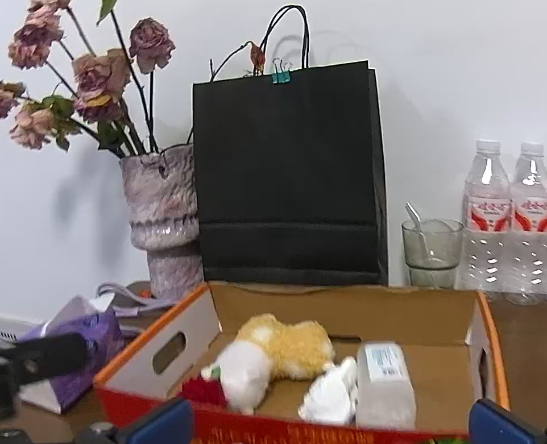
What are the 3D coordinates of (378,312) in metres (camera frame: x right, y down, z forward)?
(0.117, 0.100, 0.454)

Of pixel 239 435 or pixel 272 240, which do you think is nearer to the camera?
pixel 239 435

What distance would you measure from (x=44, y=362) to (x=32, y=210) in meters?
0.921

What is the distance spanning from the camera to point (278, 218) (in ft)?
1.826

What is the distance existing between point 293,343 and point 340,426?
0.157 meters

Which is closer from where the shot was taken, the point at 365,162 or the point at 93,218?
the point at 365,162

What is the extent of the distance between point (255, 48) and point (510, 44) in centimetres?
35.2

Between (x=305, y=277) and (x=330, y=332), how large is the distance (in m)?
0.099

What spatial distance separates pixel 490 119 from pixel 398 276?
27.3 centimetres

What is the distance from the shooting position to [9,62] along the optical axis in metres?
0.844

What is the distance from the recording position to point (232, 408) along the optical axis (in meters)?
0.350

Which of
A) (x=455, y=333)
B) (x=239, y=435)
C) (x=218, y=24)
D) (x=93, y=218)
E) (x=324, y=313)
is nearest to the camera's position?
(x=239, y=435)

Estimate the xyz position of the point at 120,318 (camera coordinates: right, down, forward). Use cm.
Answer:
(-24.6, 14.3, 62.8)

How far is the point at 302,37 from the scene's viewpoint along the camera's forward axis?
0.597 meters

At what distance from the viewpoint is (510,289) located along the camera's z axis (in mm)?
522

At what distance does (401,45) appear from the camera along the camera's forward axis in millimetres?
546

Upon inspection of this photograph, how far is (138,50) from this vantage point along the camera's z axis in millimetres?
500

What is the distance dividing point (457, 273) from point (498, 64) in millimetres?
306

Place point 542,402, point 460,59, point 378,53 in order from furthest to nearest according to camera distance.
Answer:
point 378,53 → point 460,59 → point 542,402

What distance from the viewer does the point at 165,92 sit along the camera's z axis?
70.7cm

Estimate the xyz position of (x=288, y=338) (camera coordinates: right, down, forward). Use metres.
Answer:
(0.014, 0.114, 0.404)

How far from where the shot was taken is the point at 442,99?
1.783 ft
